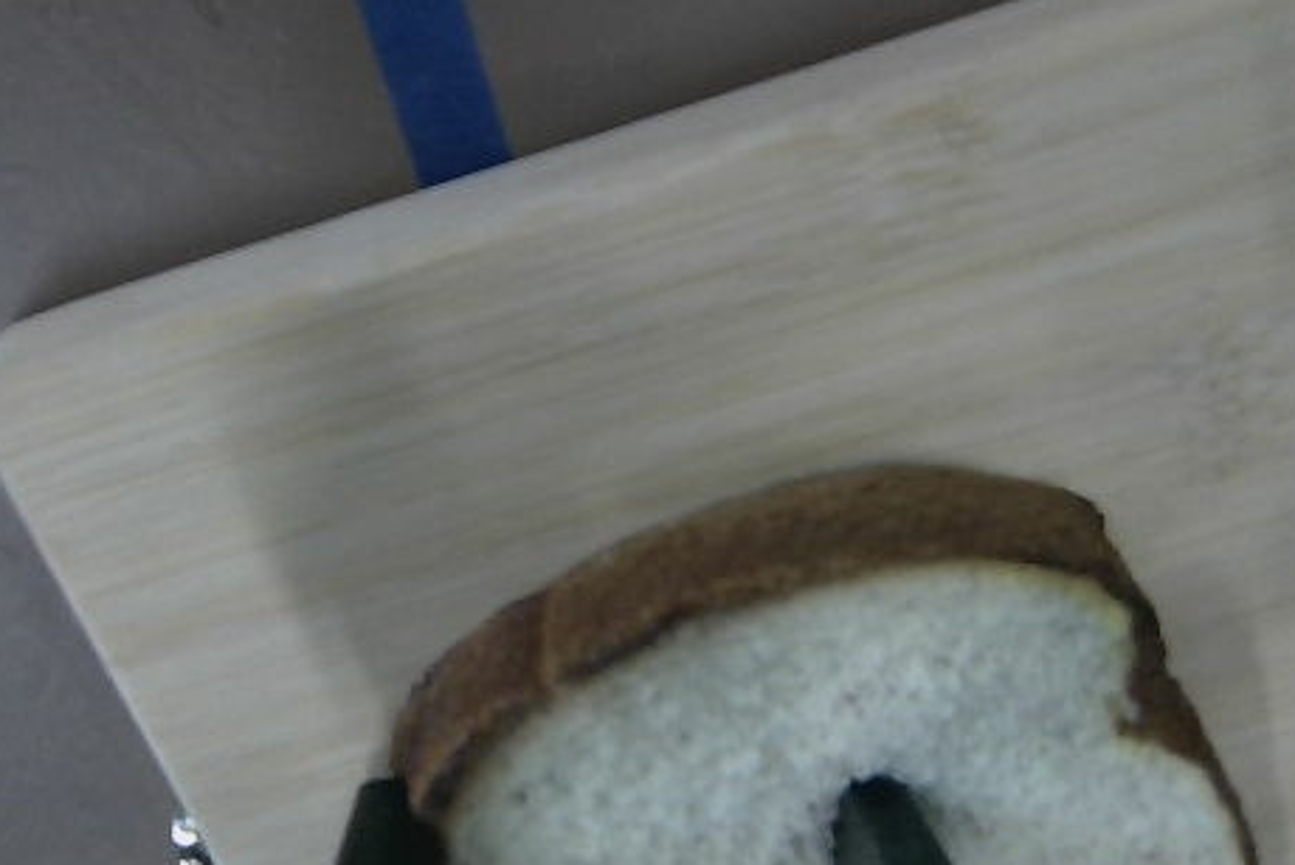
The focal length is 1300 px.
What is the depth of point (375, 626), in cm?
14.2
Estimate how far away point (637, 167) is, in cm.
12.5
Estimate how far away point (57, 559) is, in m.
0.134
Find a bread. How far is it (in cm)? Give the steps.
Pixel: (626, 756)
Edge pixels: (415, 802), (1200, 727)
Span in the image = √((1200 − 415)² + (802 − 727)²) = 789 px
Real span ≈ 8.3 cm
Depth = focal length × real span ÷ span in the image = 1300 × 8.3 ÷ 789 = 13.7 cm
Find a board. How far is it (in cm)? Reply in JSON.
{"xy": [1082, 235], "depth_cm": 13.0}
